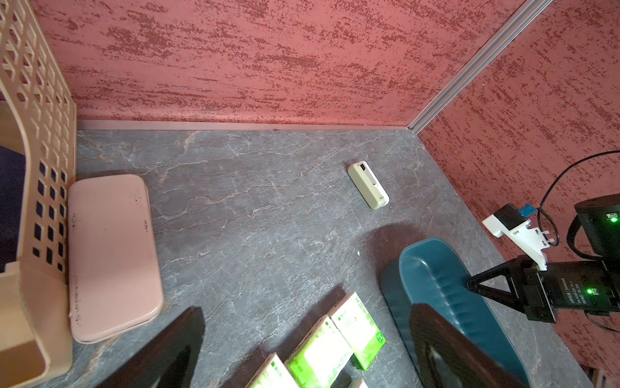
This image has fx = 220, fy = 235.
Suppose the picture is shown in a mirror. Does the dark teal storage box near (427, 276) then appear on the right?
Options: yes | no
no
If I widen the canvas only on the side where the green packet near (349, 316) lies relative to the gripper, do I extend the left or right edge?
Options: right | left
right
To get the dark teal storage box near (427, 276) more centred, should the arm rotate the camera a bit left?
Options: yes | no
no
